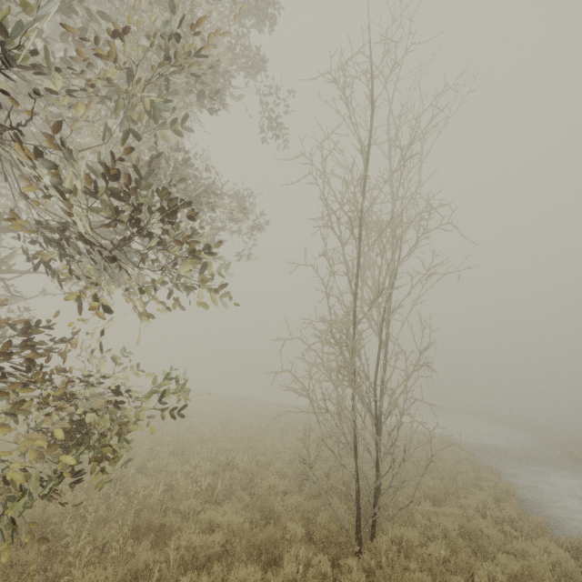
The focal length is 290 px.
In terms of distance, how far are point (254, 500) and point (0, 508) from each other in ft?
17.1

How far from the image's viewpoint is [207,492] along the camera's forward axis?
8102 mm

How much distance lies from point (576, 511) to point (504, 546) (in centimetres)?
730

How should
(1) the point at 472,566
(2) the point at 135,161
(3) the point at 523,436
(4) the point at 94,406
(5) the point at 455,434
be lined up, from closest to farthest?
(2) the point at 135,161 → (4) the point at 94,406 → (1) the point at 472,566 → (5) the point at 455,434 → (3) the point at 523,436

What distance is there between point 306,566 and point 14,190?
1294 cm

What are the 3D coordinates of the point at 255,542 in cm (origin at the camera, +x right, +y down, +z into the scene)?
(-67, 479, 555)

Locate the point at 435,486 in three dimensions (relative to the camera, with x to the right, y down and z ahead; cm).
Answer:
(507, 690, 1024)

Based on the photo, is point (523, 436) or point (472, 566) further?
point (523, 436)

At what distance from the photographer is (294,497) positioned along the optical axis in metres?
8.00

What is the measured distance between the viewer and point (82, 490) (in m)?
7.59

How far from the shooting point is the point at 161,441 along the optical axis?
12414 millimetres

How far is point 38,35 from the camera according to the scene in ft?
14.4

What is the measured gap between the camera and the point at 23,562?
437cm

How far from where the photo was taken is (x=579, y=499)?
12359 mm

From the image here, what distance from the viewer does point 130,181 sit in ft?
9.88

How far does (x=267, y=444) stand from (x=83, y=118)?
14821 millimetres

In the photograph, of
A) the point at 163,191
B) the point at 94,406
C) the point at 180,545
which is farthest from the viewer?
the point at 180,545

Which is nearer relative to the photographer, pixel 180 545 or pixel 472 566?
pixel 180 545

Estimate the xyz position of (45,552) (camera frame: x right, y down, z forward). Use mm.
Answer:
(-4078, 4334, 4824)

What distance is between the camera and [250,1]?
7.66m

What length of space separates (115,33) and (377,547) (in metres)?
8.83
